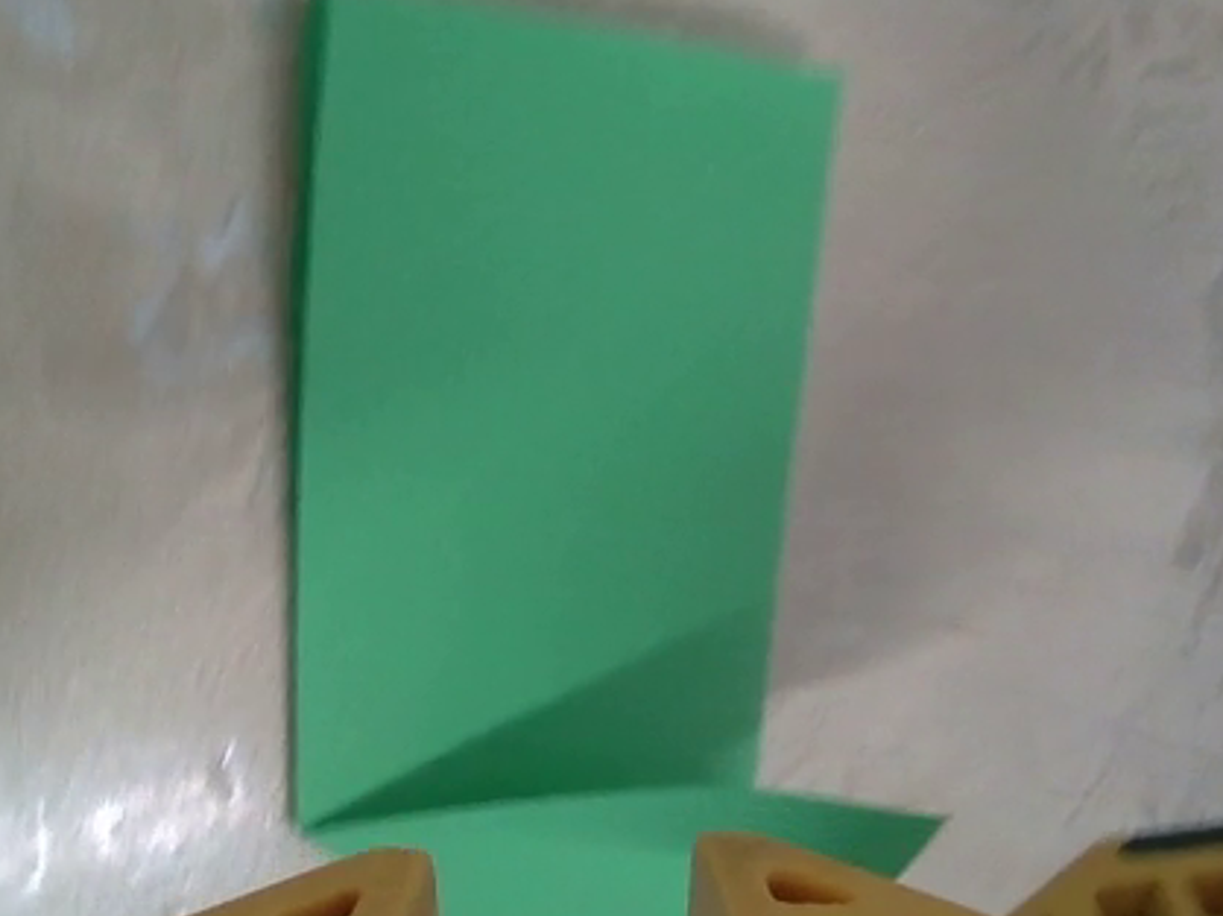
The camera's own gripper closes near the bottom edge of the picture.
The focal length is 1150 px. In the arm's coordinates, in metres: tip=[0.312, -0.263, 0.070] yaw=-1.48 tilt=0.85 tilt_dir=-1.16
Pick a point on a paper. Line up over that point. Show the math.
Paper: at (551, 361)
Going straight down, the gripper lands at: (208, 704)
Gap right in the image ≈ 0.054 m
Gap up in the image ≈ 0.034 m
Image right, in the arm's axes = (cos(yaw), sin(yaw)) = (cos(-1.48), sin(-1.48)) = (0.091, -0.996)
Image up, in the arm's axes = (-sin(yaw), cos(yaw)) = (0.996, 0.091)
Move = gap right · image right + gap up · image up = 0.054 · (0.091, -0.996) + 0.034 · (0.996, 0.091) = (0.039, -0.051) m
Target = tip + move = (0.312, -0.263) + (0.039, -0.051) = (0.351, -0.314) m
Distance to move = √(0.039² + (-0.051)²) = 0.064 m
Lined up before moving (within 0.02 m)? 0.064 ≥ 0.02, so no
